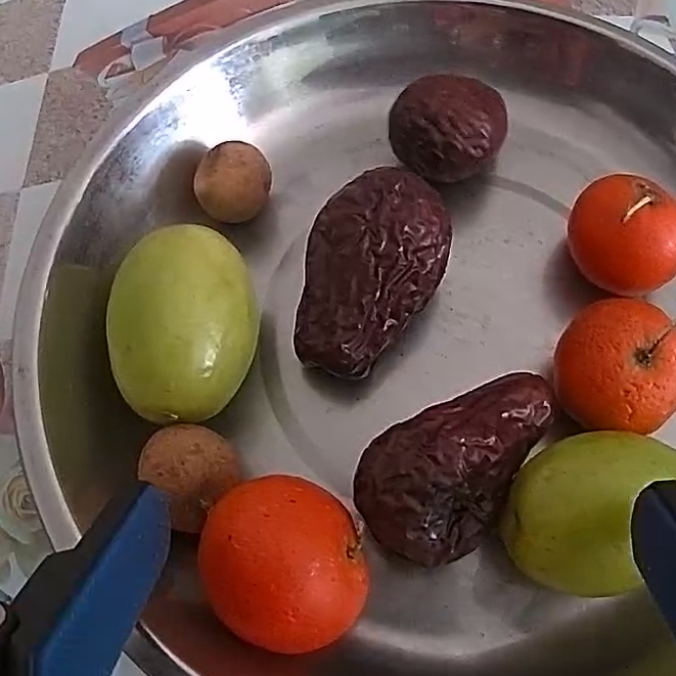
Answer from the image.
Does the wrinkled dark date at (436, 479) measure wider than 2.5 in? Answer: nope
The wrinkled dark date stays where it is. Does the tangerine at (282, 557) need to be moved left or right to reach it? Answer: right
